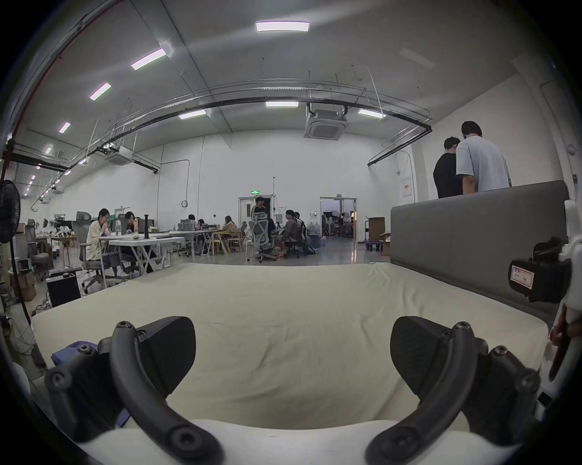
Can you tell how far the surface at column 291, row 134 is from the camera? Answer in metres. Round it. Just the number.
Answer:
7.09
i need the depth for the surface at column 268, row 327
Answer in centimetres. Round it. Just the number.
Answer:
53
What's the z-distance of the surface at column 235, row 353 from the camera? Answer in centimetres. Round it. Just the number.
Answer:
38
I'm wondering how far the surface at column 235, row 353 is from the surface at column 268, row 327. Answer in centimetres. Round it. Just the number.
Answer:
17
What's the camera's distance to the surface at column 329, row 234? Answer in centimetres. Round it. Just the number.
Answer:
776
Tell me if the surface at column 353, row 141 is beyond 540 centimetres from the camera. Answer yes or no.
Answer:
Yes
